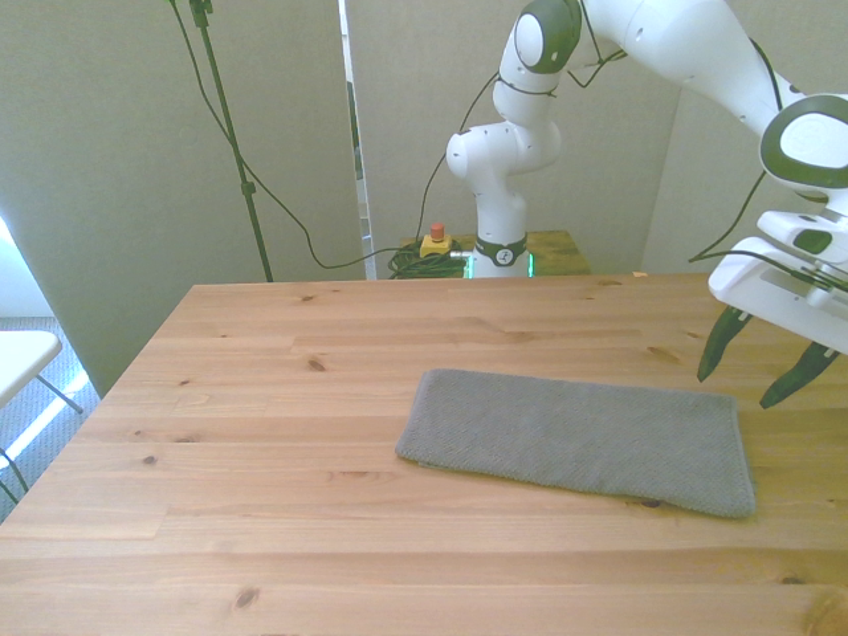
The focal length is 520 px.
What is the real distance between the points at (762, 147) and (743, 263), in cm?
13.3
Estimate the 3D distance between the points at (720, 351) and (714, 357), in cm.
0.8
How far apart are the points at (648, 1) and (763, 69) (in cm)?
16.7
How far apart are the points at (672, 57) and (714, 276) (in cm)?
27.9
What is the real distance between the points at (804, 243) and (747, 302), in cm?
7.9
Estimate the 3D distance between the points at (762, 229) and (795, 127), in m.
0.104
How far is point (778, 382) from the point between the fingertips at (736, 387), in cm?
4.8
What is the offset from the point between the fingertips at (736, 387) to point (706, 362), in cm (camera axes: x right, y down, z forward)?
-4.1, -3.1, -1.1
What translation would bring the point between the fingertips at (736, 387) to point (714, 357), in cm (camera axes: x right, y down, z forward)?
-3.9, -3.9, -2.4
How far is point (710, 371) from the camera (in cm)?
60.7
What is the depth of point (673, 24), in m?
0.612
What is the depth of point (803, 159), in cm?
52.1
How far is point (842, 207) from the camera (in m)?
0.516
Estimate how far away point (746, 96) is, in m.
0.657
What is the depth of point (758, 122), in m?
0.656
